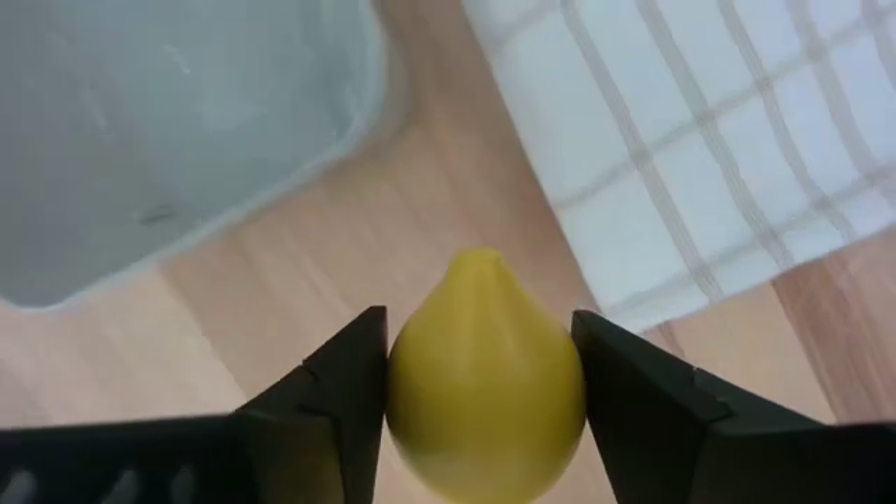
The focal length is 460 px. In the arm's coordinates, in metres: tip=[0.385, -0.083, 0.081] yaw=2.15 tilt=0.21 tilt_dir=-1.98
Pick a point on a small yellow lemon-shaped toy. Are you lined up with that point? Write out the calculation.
Small yellow lemon-shaped toy: at (485, 377)
Going straight down, the gripper lands at: (493, 335)
Gap right in the picture ≈ -0.001 m
Gap up in the picture ≈ 0.004 m
Picture right, in the arm's axes = (cos(yaw), sin(yaw)) = (cos(2.15), sin(2.15)) = (-0.547, 0.837)
Picture up, in the arm's axes = (-sin(yaw), cos(yaw)) = (-0.837, -0.547)
Move = gap right × picture right + gap up × picture up = -0.001 × (-0.547, 0.837) + 0.004 × (-0.837, -0.547) = (-0.003, -0.003) m
Goal = tip + move = (0.385, -0.083) + (-0.003, -0.003) = (0.382, -0.086) m
Distance to move = √((-0.003)² + (-0.003)²) = 0.004 m
Lined up (within 0.02 m)? 0.004 < 0.02, so yes
